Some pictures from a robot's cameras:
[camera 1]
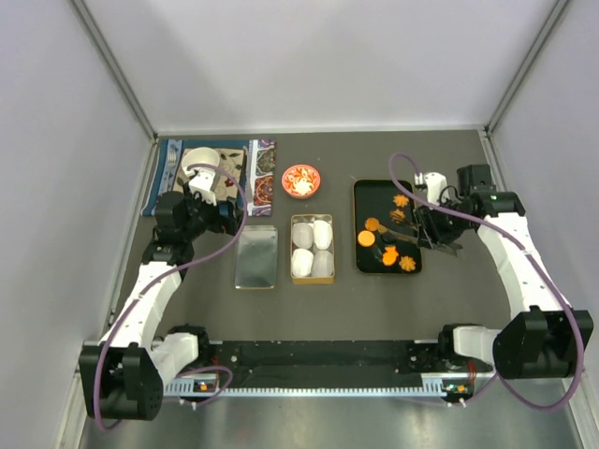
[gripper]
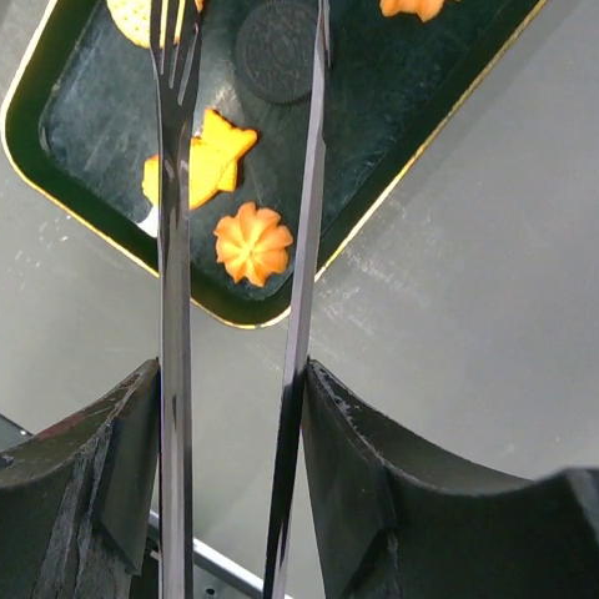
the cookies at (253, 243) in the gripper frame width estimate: 1.6 inches.
